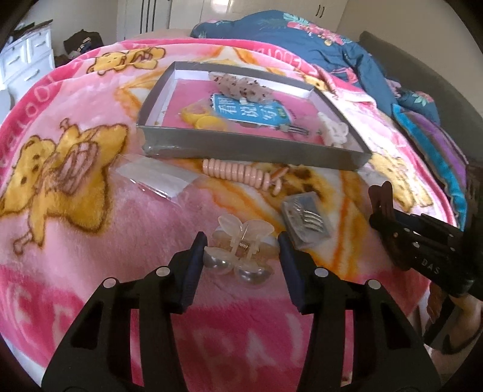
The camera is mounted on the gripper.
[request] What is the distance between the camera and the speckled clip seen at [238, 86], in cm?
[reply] 25.8 centimeters
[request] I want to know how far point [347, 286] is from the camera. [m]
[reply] 0.067 meters
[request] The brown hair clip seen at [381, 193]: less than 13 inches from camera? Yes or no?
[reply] Yes
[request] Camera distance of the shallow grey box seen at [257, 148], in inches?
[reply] 7.3 inches
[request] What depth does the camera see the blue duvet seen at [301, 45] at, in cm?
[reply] 45.3 centimeters
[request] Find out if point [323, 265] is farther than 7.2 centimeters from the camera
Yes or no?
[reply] Yes
